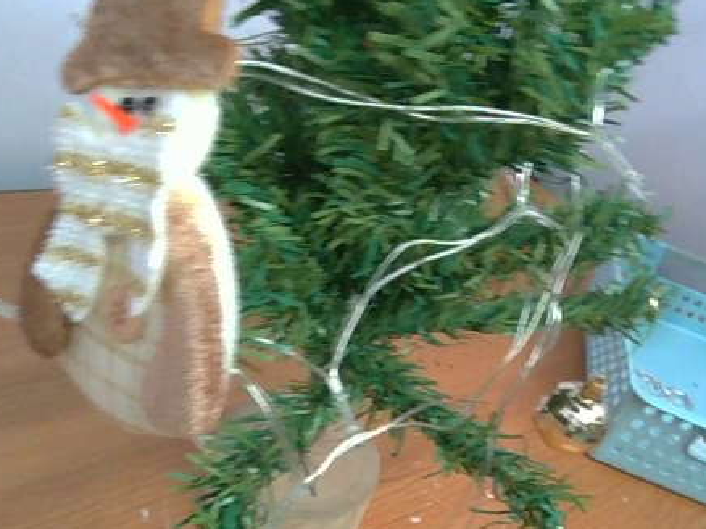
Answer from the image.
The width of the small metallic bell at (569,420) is 3.6 cm.
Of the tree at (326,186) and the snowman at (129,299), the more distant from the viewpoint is the tree.
